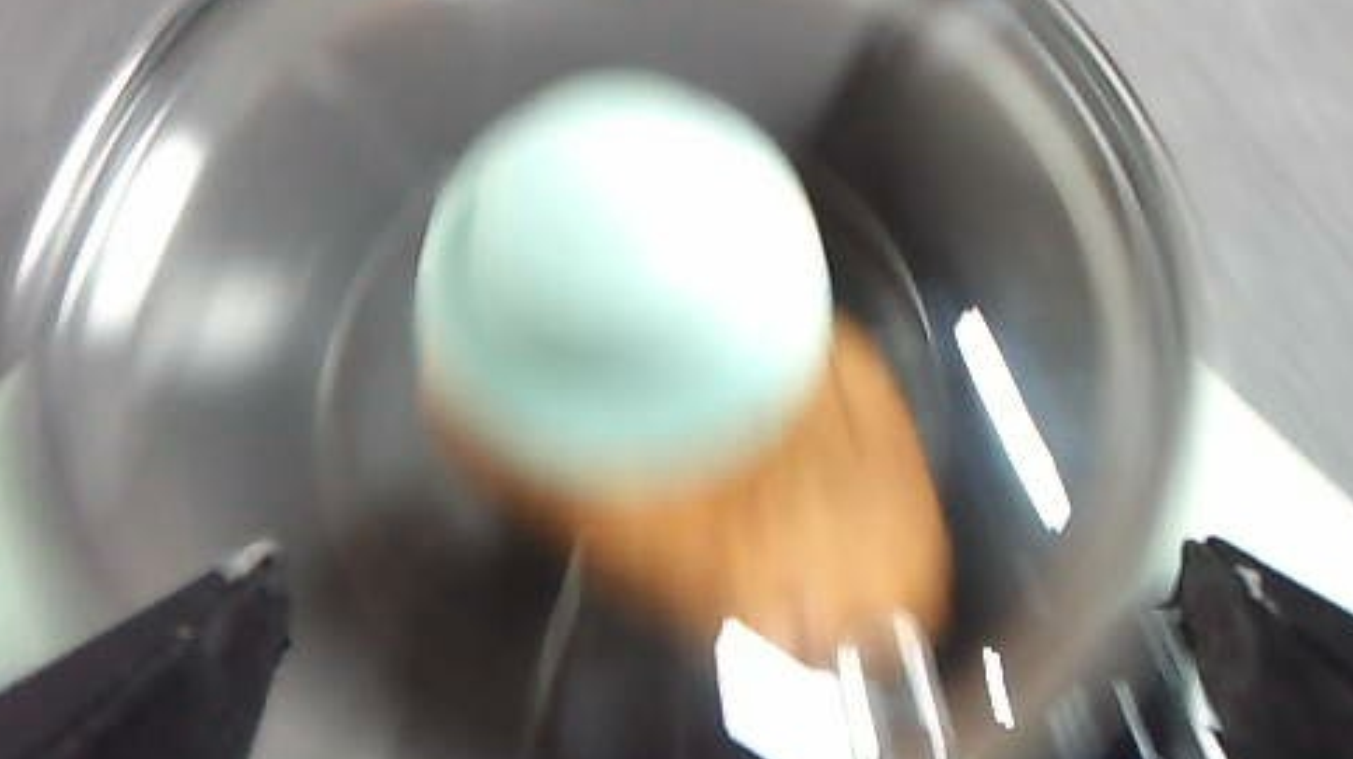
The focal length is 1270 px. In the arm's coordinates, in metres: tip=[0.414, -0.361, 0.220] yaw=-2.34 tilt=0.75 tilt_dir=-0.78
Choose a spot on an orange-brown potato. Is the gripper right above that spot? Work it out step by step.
Orange-brown potato: pixel (813, 513)
Spot straight below the gripper: (744, 650)
Offset right in the picture: about 0.010 m
Offset up in the picture: about 0.017 m
Picture right, in the arm's axes = (cos(yaw), sin(yaw)) = (cos(-2.34), sin(-2.34)) = (-0.696, -0.718)
Picture up, in the arm's axes = (-sin(yaw), cos(yaw)) = (0.718, -0.696)
Move = offset right * picture right + offset up * picture up = 0.010 * (-0.696, -0.718) + 0.017 * (0.718, -0.696) = (0.005, -0.019) m
New position = tip + move = (0.414, -0.361) + (0.005, -0.019) = (0.419, -0.380) m
Length of the move = sqrt(0.005^2 + (-0.019)^2) = 0.01965 m
Lined up (within 0.02 m)? 0.01965 < 0.02, so yes
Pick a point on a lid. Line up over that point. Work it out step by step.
Lid: pixel (242, 250)
Spot straight below the gripper: (744, 650)
Offset right in the picture: about -0.075 m
Offset up in the picture: about 0.058 m
Picture right, in the arm's axes = (cos(yaw), sin(yaw)) = (cos(-2.34), sin(-2.34)) = (-0.696, -0.718)
Picture up, in the arm's axes = (-sin(yaw), cos(yaw)) = (0.718, -0.696)
Move = offset right * picture right + offset up * picture up = -0.075 * (-0.696, -0.718) + 0.058 * (0.718, -0.696) = (0.094, 0.013) m
New position = tip + move = (0.414, -0.361) + (0.094, 0.013) = (0.508, -0.348) m
Length of the move = sqrt(0.094^2 + 0.013^2) = 0.095 m
Lined up before the move (within 0.02 m)? 0.095 >= 0.02, so no
